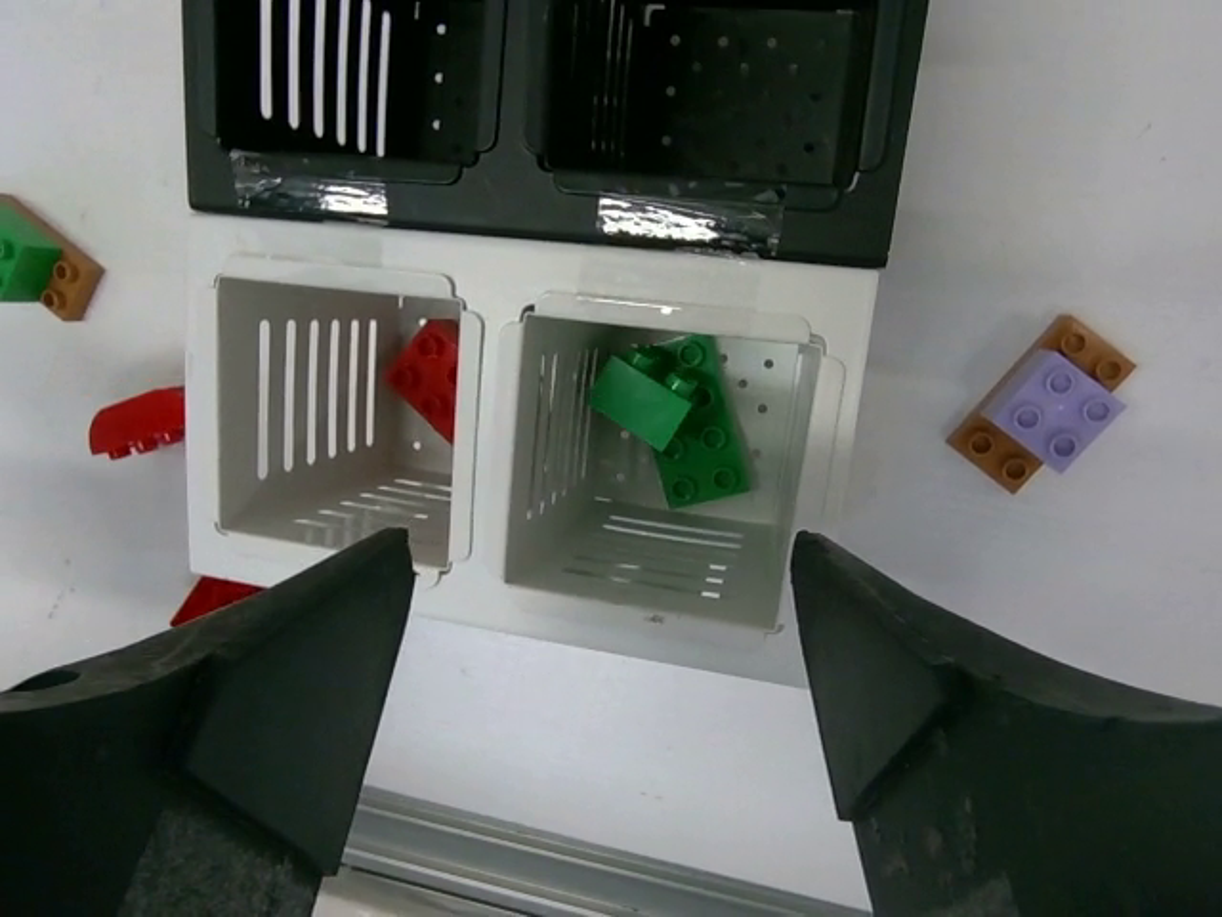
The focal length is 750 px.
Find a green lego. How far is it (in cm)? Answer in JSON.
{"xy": [31, 253], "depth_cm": 34.3}
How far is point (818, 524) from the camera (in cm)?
18.6
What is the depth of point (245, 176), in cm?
20.0
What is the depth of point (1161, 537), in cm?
28.9
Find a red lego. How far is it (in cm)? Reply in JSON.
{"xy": [146, 421], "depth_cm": 33.6}
